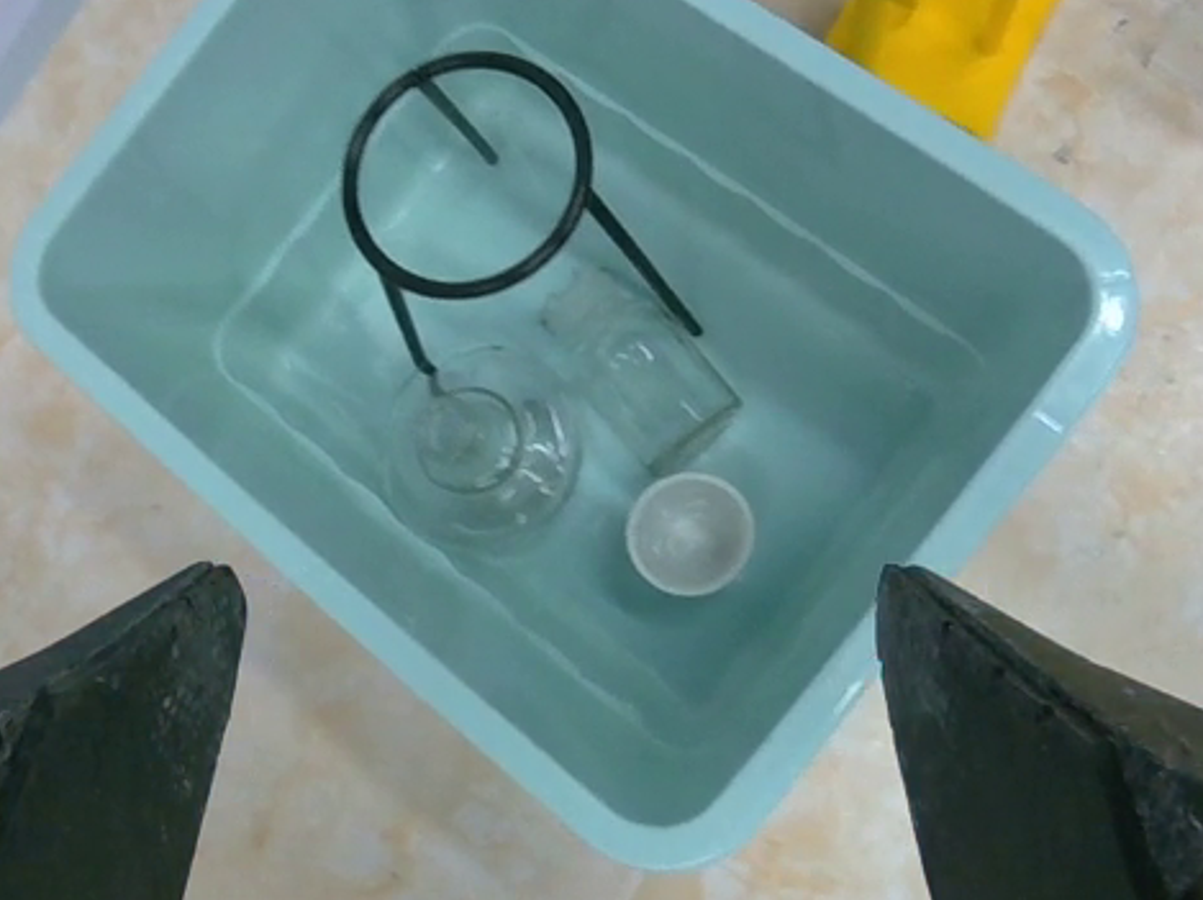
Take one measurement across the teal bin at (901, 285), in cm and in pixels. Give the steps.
Real size ≈ 21.0 cm
Opposite edges: (326, 607), (786, 25)
Apparent size = √((786 − 326)² + (607 − 25)²) = 742 px
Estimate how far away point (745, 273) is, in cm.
44.7
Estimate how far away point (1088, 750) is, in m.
0.090
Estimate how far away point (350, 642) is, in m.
0.464
